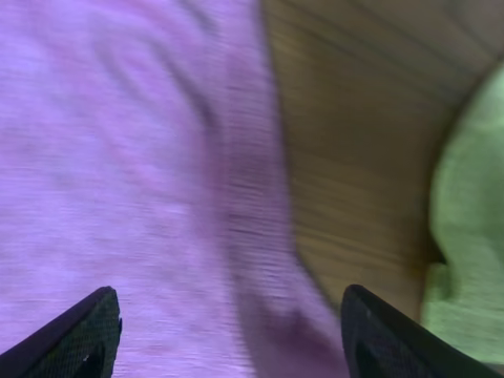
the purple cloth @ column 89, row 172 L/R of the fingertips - Left
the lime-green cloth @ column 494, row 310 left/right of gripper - Right
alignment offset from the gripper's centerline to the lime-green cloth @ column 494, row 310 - Right by 15 centimetres; down by 7 centimetres
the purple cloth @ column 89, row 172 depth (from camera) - 17 centimetres
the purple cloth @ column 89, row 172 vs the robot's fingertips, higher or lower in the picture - Higher
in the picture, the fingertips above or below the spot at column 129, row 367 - Above
